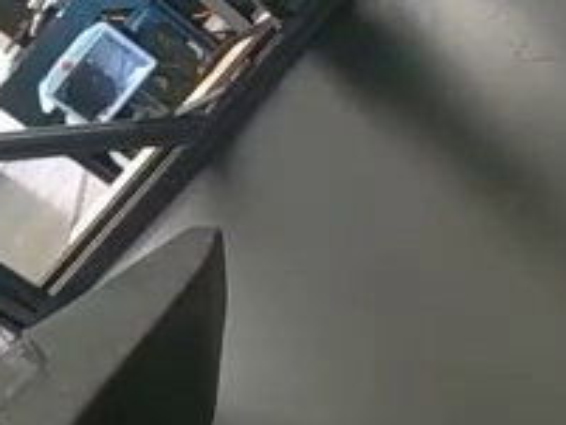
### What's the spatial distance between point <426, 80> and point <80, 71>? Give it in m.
Around 2.301 m

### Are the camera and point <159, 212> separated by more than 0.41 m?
Yes

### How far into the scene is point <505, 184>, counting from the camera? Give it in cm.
Around 39.1 cm

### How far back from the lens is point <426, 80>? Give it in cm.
Around 52.0 cm

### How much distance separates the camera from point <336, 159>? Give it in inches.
Around 22.0 in

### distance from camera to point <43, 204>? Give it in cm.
Around 438.9 cm

